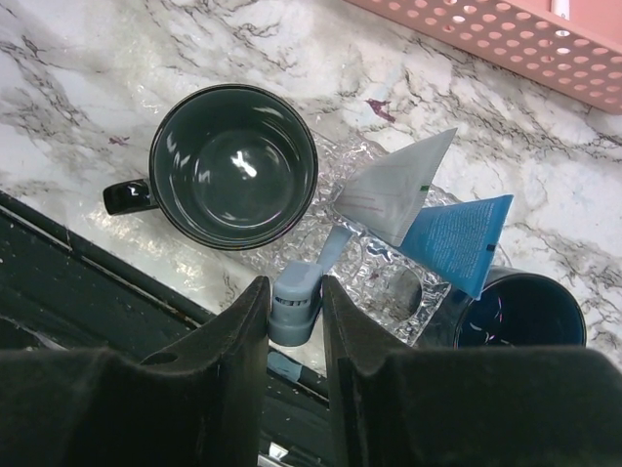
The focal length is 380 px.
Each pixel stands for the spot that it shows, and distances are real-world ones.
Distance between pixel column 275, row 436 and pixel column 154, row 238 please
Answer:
around 7.4in
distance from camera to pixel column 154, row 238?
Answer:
around 11.5in
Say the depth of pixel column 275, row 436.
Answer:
around 12.3in
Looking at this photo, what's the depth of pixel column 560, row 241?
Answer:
around 13.1in
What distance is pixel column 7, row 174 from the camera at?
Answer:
around 11.0in
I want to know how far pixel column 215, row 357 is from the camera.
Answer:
around 2.9in
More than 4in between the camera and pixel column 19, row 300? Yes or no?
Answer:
yes
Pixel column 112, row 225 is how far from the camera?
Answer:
around 11.4in
